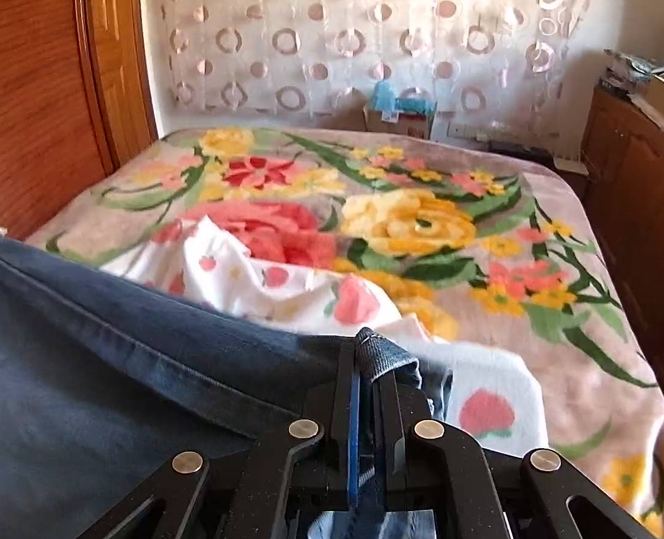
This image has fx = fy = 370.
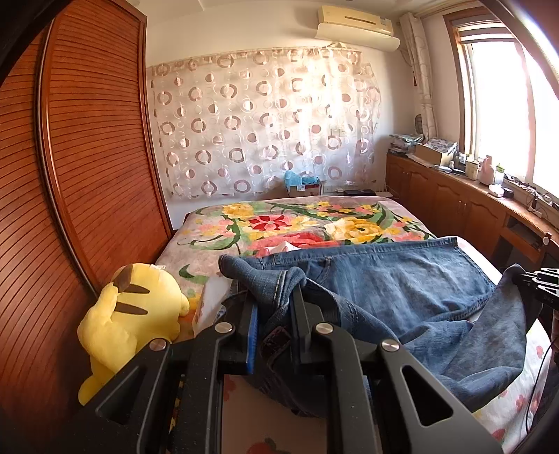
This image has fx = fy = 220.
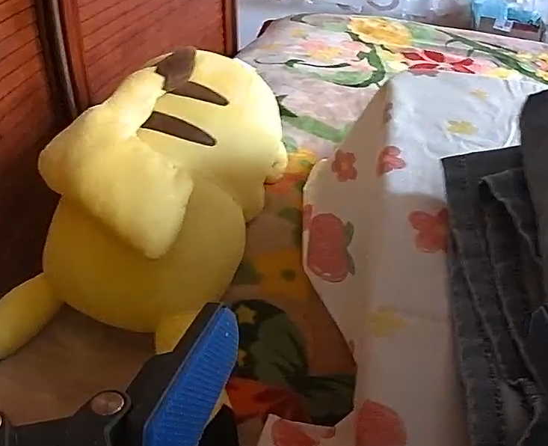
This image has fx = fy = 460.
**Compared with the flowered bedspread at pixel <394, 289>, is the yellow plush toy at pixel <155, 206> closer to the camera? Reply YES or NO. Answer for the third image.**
NO.

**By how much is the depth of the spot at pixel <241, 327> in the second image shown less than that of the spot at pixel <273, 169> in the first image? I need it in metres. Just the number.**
0.87

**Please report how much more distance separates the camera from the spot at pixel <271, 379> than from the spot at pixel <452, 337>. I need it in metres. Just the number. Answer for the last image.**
0.25

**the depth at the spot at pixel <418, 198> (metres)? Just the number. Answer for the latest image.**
0.28

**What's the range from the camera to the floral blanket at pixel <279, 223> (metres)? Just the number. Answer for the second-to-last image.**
1.15

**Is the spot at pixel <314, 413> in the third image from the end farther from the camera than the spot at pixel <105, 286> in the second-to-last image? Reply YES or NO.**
NO.

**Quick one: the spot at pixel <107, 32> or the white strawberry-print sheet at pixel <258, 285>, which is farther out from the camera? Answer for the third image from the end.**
spot at pixel <107, 32>

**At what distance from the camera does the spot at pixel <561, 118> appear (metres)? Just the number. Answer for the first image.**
1.65

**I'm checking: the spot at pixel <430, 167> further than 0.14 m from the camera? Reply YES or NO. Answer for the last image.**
YES.

